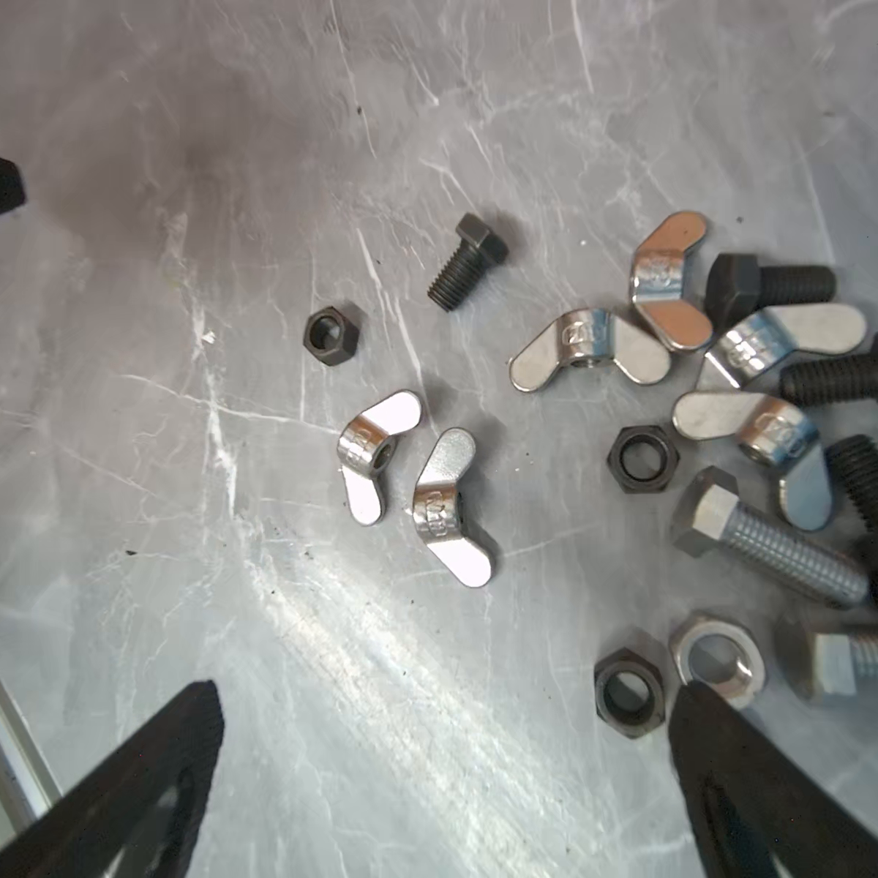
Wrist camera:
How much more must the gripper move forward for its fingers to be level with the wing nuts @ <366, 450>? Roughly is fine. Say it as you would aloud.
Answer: One hundred seven millimetres
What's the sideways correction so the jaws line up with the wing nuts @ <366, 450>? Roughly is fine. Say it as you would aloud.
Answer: Left by twenty-eight millimetres
